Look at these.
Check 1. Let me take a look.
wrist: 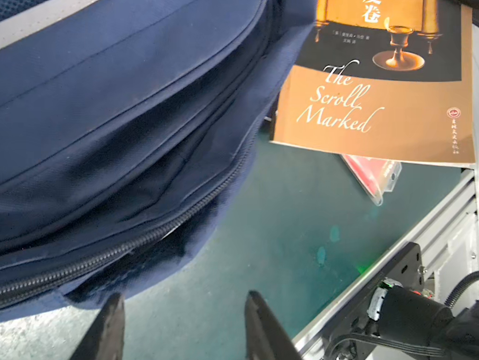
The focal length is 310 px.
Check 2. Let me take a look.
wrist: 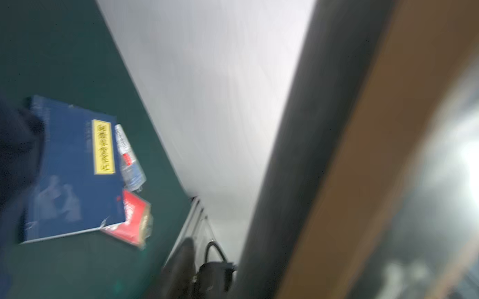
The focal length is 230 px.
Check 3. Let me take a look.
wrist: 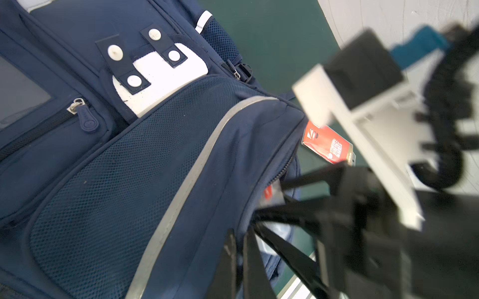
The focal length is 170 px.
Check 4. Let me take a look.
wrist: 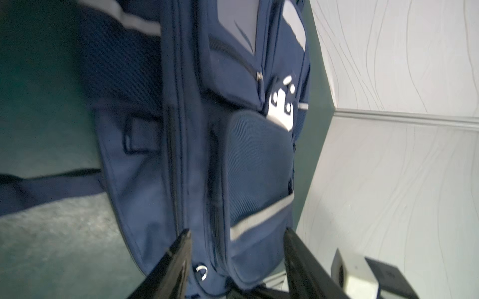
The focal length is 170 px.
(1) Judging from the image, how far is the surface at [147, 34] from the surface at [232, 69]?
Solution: approximately 79 mm
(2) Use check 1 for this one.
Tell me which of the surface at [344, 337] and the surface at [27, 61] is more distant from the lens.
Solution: the surface at [344, 337]
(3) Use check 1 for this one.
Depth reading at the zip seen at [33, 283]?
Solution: approximately 120 mm
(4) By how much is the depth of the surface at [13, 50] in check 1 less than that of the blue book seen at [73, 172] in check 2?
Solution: 260 mm
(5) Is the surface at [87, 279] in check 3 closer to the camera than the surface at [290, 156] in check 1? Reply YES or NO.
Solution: YES
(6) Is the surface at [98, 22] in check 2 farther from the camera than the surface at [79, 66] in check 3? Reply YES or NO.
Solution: YES
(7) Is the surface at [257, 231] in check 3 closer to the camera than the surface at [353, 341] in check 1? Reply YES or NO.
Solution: YES
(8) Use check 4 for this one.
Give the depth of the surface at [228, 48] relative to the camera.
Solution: approximately 169 mm
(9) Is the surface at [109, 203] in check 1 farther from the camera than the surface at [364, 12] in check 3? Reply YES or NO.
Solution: NO
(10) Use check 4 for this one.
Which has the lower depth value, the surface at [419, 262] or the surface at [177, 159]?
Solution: the surface at [177, 159]
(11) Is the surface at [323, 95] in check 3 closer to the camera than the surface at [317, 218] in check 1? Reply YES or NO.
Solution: YES
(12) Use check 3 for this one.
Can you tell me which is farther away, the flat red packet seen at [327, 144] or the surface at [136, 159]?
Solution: the flat red packet seen at [327, 144]
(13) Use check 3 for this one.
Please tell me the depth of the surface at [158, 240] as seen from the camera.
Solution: approximately 133 mm
